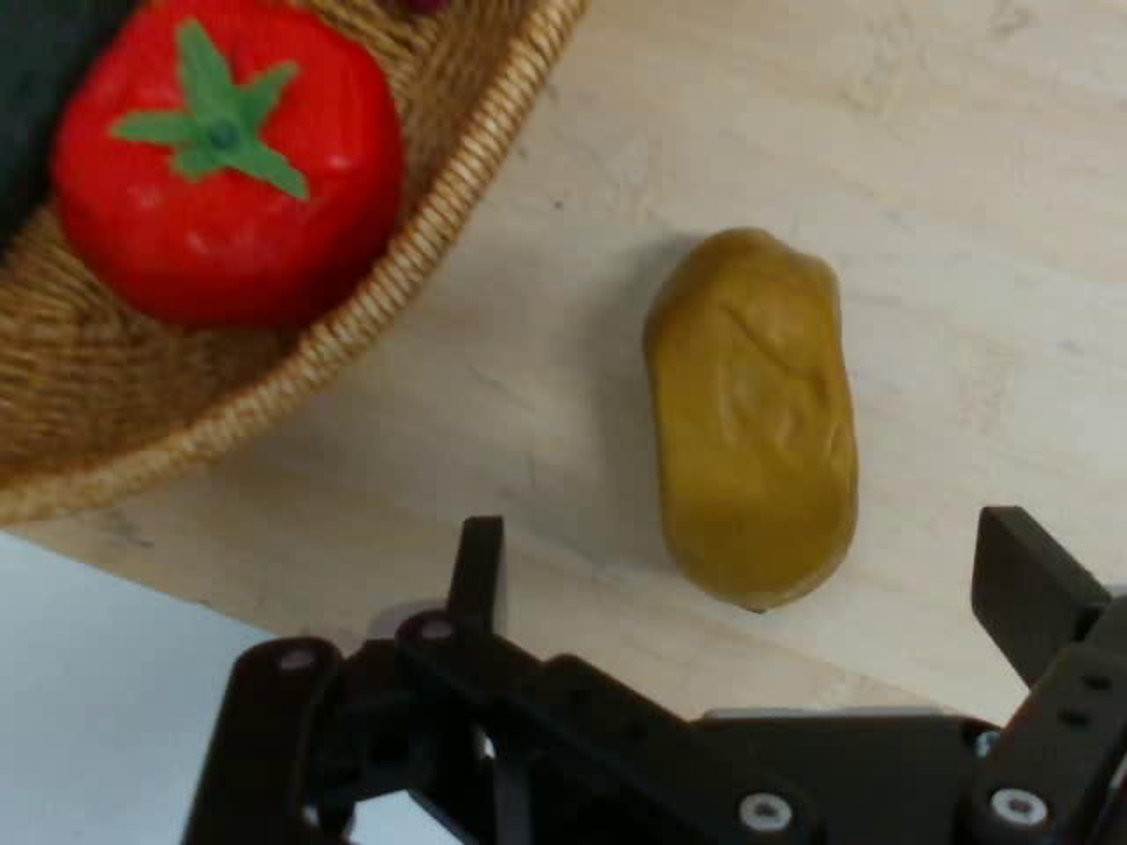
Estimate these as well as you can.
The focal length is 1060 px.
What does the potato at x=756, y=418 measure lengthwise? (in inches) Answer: Roughly 3.6 inches at its longest.
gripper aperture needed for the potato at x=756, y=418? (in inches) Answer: Roughly 1.8 inches.
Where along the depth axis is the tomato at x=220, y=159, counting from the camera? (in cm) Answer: I'd estimate 22.9 centimetres.
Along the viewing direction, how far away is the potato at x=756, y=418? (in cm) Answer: 23.9 centimetres.
